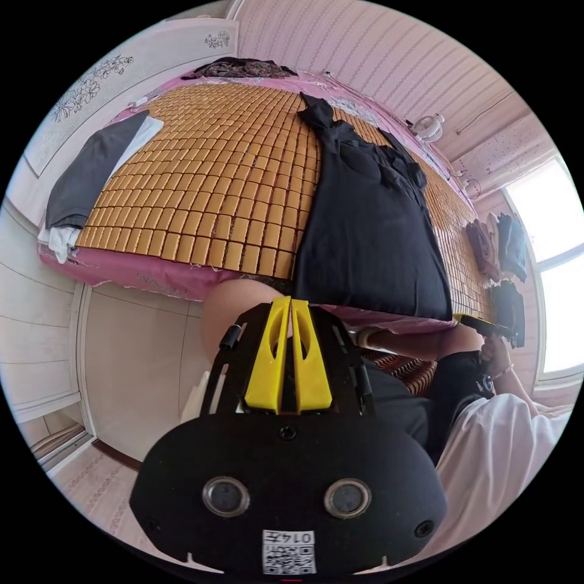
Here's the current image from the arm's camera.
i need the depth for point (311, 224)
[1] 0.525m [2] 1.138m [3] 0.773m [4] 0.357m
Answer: 4
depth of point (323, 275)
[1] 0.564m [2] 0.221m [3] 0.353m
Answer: 3
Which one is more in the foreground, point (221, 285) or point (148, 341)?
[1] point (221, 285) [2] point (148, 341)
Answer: 1
